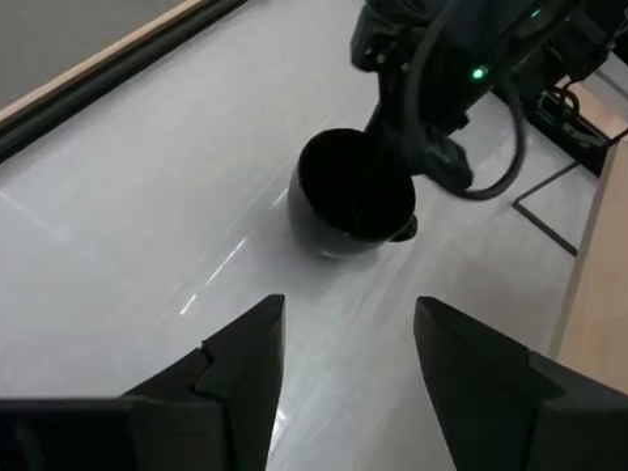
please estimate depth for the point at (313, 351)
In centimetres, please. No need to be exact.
38
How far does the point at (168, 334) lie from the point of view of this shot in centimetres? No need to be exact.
35
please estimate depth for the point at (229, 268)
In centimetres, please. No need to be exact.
39
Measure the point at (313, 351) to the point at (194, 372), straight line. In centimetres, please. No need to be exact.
33
